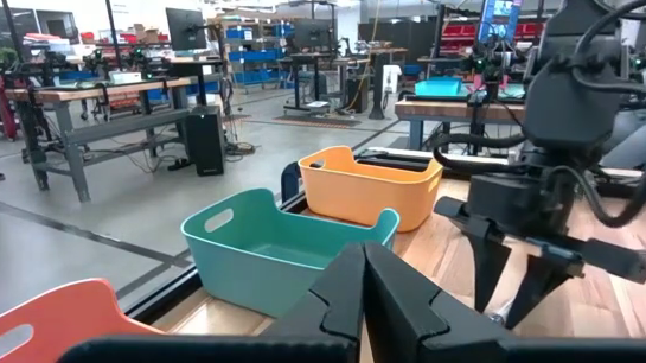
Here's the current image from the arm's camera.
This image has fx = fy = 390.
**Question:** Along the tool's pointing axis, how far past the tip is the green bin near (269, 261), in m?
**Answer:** 0.185

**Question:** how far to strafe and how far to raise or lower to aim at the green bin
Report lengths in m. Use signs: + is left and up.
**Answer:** [+0.062, -0.107]

